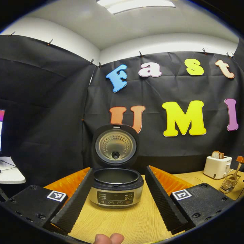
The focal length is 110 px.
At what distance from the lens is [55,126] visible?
0.779 m

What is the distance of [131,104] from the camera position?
91.5cm

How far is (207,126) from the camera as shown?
23.25 inches

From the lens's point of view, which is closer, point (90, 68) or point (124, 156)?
point (124, 156)

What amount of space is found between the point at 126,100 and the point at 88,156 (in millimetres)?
694

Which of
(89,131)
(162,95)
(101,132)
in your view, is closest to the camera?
(101,132)

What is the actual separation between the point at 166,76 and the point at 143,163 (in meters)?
0.848

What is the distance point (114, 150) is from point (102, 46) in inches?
102.25

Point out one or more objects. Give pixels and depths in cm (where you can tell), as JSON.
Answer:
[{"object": "rice cooker", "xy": [116, 191], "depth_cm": 26.2}, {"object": "wooden table", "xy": [128, 222]}, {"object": "holder", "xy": [229, 183]}]

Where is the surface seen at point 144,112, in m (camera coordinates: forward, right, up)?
(0.843, 0.181, 0.088)

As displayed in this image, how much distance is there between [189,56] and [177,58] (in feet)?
0.467

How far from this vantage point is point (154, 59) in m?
0.904

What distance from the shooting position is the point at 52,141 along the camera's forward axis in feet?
2.437

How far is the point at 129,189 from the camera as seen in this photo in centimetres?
27.6

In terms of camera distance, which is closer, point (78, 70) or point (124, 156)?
point (124, 156)

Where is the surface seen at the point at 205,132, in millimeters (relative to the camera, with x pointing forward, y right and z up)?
(589, 596, -81)

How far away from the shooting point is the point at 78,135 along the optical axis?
38.01 inches

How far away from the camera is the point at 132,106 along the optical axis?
0.901m
